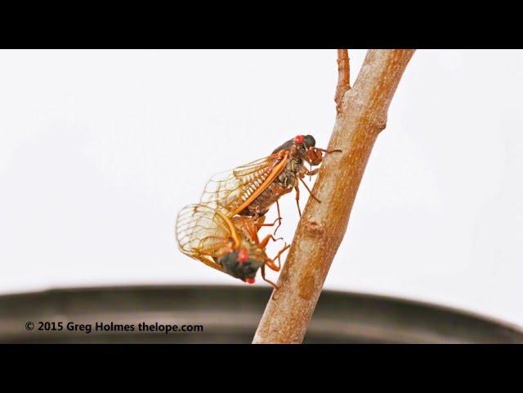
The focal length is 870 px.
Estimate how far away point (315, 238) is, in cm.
19.2
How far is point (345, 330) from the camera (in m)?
0.252
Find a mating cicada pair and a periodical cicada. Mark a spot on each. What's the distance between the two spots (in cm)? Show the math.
Mating cicada pair: pixel (246, 210), depth ≈ 22.7 cm
Periodical cicada: pixel (265, 179), depth ≈ 22.5 cm
Difference in the image plane ≈ 1.0 cm
Depth difference = 22.7 − 22.5 = 0.2 cm
Straight-line distance = √(difference in the image plane² + depth difference²) = √(1.0² + 0.2²) = 1.0 cm
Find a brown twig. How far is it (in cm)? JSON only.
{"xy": [332, 196], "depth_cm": 19.2}
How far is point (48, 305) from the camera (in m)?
0.262
